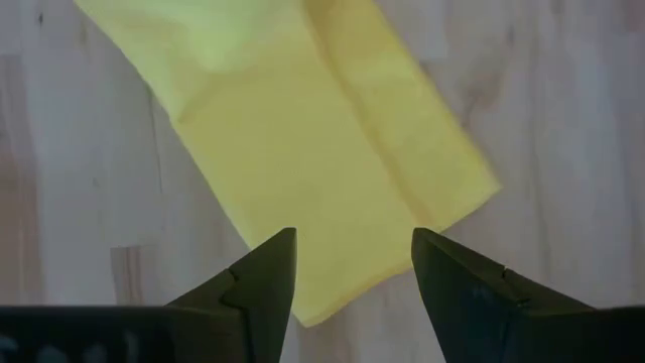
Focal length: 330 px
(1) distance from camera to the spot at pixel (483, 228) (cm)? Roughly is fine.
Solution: It's about 23 centimetres away.
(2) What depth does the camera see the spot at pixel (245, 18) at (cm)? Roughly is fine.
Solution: I'd estimate 23 centimetres.
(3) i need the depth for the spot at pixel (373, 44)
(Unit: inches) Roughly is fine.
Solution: Roughly 9 inches from the viewpoint.
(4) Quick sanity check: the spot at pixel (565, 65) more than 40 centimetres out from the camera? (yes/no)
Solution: no
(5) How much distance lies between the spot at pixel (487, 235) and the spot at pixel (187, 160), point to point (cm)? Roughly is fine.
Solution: ~22 centimetres
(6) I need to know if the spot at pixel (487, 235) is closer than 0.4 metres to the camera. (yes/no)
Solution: yes
